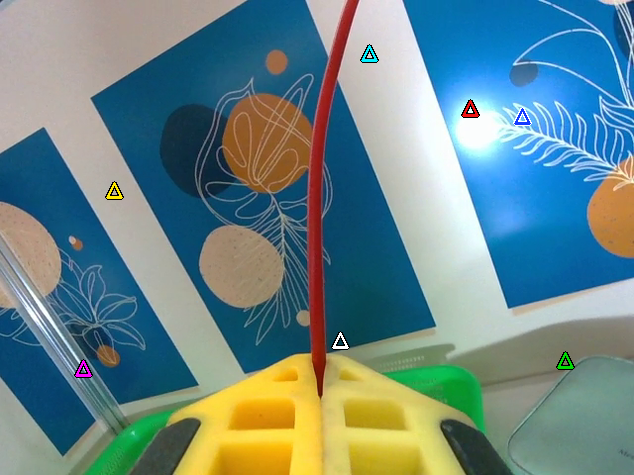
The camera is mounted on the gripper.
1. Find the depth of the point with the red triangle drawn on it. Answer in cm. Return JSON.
{"estimate_cm": 56}
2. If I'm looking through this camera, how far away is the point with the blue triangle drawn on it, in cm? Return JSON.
{"estimate_cm": 55}
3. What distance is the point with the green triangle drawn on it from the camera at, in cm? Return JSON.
{"estimate_cm": 67}
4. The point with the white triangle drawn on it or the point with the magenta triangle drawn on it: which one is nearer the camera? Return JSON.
{"estimate": "point with the white triangle drawn on it"}
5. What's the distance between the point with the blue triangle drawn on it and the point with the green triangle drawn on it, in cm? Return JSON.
{"estimate_cm": 43}
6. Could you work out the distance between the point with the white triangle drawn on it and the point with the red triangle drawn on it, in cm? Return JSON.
{"estimate_cm": 47}
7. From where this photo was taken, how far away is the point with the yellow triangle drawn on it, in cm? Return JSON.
{"estimate_cm": 74}
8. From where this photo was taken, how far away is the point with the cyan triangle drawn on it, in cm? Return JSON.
{"estimate_cm": 57}
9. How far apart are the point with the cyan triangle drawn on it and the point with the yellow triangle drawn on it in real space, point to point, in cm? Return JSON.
{"estimate_cm": 53}
